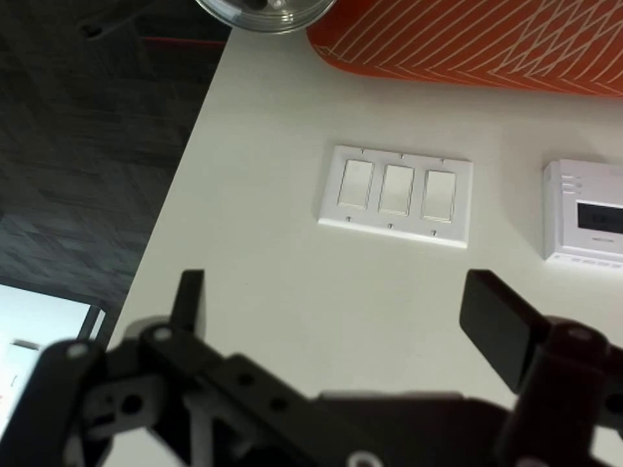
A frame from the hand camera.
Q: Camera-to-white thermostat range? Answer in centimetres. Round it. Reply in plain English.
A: The white thermostat sits about 49 cm away.
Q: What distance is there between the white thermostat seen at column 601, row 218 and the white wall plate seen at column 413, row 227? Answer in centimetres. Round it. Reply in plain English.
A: roughly 18 cm
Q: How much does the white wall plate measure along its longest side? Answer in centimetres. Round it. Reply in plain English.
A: around 16 cm
